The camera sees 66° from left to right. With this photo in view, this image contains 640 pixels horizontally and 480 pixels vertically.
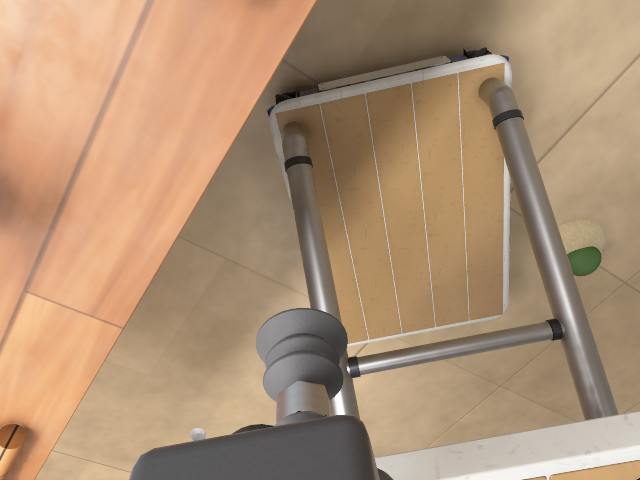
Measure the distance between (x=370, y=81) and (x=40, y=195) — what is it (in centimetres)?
73.5

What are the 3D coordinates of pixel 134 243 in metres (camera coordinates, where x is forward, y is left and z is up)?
(0.457, 0.173, -0.003)

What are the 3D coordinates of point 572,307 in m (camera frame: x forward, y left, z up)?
(0.833, -0.430, -0.115)

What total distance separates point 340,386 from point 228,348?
151.6cm

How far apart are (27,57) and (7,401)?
0.406 meters

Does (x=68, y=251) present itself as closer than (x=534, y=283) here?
Yes

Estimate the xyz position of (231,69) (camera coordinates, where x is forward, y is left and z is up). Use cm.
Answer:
(37.6, 6.8, 13.1)

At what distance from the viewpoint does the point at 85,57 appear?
1.196 ft

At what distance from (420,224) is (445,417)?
0.988m

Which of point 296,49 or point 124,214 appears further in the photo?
point 296,49

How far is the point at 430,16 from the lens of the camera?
1.064 meters

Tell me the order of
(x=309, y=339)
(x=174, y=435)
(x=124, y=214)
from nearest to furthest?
(x=309, y=339) → (x=124, y=214) → (x=174, y=435)

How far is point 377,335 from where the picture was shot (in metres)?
1.387

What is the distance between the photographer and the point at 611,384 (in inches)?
70.60

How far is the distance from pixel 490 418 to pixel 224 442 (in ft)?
6.642

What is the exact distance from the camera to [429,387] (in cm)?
174.1

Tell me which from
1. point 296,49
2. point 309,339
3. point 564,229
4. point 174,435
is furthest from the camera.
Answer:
point 174,435

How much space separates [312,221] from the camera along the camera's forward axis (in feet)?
3.030

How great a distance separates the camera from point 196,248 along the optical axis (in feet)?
4.453

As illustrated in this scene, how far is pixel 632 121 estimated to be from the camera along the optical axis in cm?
122.8

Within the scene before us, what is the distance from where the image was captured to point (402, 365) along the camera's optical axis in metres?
0.855

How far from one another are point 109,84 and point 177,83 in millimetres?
52

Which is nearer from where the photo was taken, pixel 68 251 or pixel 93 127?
pixel 93 127
